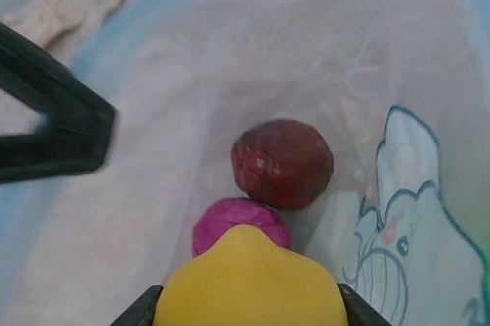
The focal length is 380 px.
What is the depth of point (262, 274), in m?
0.074
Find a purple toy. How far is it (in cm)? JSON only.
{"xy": [231, 210], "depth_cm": 28.5}
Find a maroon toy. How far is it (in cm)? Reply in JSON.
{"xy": [282, 164], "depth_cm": 28.8}
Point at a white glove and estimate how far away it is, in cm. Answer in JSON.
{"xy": [72, 1], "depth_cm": 51.7}
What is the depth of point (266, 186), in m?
0.291
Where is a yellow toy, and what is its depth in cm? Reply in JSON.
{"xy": [247, 293], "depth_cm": 7.0}
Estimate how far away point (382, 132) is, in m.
0.352
